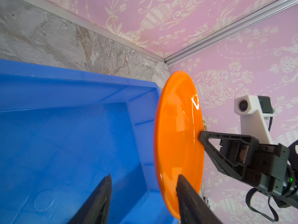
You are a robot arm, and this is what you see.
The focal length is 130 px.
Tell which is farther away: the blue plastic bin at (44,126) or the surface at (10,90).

the blue plastic bin at (44,126)

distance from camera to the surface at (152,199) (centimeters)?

26.6 centimeters

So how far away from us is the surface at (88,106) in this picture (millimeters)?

228 millimeters

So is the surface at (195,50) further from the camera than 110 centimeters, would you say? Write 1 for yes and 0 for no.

0

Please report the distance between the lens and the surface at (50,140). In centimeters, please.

17.2 centimeters

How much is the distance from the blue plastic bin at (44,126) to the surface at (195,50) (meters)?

0.661 meters

